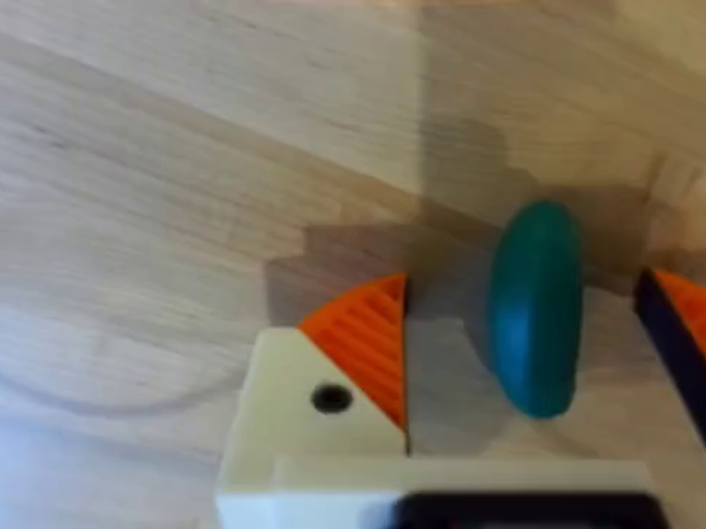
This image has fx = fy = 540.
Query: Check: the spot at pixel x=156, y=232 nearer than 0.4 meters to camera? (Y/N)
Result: Y
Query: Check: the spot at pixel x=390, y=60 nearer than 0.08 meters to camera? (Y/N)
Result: N
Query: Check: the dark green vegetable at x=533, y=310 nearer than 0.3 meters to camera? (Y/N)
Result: Y
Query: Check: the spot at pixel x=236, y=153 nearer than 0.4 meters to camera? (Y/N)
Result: Y
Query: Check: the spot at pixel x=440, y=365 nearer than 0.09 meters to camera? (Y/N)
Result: N
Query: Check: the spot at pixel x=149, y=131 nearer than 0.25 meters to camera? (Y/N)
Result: Y
